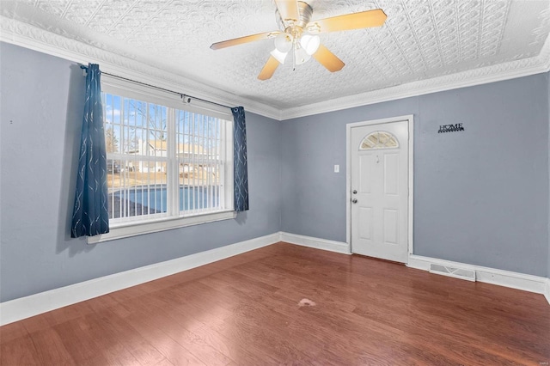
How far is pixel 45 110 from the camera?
243 centimetres

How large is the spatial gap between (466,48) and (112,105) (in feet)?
12.4

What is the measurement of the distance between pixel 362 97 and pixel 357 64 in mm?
1157

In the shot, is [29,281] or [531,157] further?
[531,157]

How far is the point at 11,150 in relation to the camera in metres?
2.26

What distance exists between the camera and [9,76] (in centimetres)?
224

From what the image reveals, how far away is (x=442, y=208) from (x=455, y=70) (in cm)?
172

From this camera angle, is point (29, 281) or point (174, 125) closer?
point (29, 281)

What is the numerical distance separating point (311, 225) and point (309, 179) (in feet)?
2.73

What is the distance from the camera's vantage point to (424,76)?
131 inches

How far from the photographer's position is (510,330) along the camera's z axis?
2.14 meters

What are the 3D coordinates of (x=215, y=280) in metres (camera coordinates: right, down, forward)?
(-0.73, 1.19, 3.19)

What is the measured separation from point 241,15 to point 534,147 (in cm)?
337

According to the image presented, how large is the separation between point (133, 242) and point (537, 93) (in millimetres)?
4835

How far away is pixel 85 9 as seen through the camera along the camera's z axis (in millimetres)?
2035

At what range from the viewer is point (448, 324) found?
2225 mm

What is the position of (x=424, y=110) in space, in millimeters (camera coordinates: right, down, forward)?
(2065, -1000, 3590)

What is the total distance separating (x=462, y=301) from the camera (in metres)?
2.63

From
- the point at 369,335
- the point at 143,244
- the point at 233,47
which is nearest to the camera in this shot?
the point at 369,335

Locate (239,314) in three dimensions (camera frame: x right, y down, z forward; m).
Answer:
(-0.33, 1.21, 2.41)

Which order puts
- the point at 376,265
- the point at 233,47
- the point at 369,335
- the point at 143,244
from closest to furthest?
the point at 369,335 < the point at 233,47 < the point at 143,244 < the point at 376,265

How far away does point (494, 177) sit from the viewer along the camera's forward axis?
310cm

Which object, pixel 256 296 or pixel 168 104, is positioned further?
pixel 168 104
